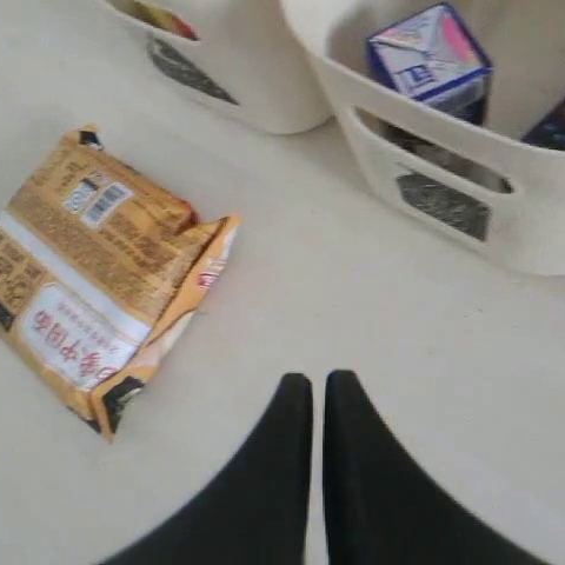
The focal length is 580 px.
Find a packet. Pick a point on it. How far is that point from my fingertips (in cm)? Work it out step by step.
Where the fingertips would meet: at (318, 412), depth ≈ 12.0 cm
Packet: at (95, 265), depth ≈ 33.7 cm
Forward = object depth - fingertip depth = 33.7 - 12.0 = 21.7 cm
Right of the fingertips ≈ -12.9 cm
Down from the fingertips ≈ -2.8 cm
Total distance = sqrt(forward^2 + right^2 + down^2) = sqrt(21.7^2 + (-12.9)^2 + (-2.8)^2) = 25.4 cm
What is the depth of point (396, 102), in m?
0.216
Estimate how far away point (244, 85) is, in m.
0.342
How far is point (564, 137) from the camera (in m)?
0.295
